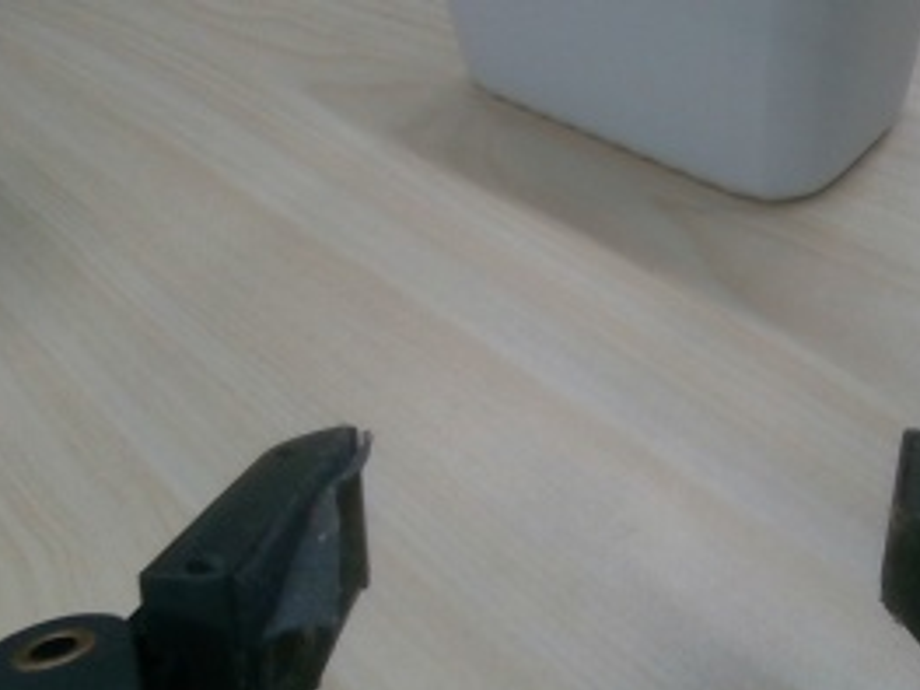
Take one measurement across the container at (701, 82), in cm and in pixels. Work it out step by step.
True size: about 12.2 cm
Edge pixels: (508, 99), (904, 99)
Apparent size = 904 - 508 = 396 px
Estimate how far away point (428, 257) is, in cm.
22.6
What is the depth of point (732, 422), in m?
0.179
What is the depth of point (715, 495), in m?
0.168
